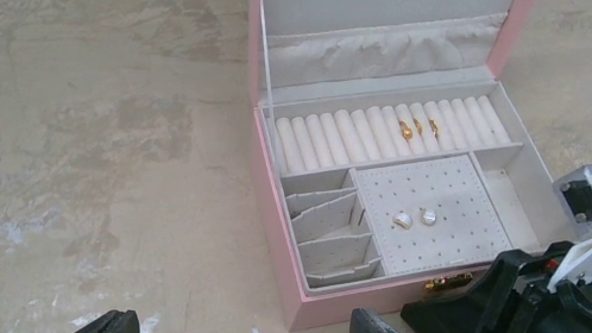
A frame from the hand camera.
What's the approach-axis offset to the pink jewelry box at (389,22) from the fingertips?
The approach depth from the fingertips to the pink jewelry box at (389,22) is about 31.8 centimeters.
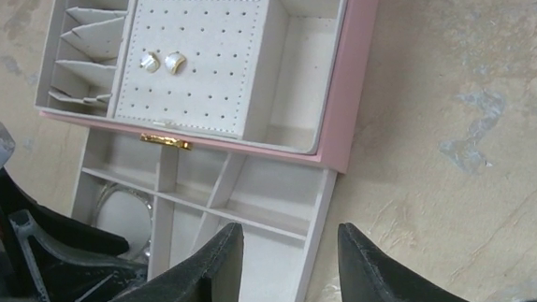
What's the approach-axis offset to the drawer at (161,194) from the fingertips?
The approach depth from the fingertips to the drawer at (161,194) is about 11.7 centimeters.
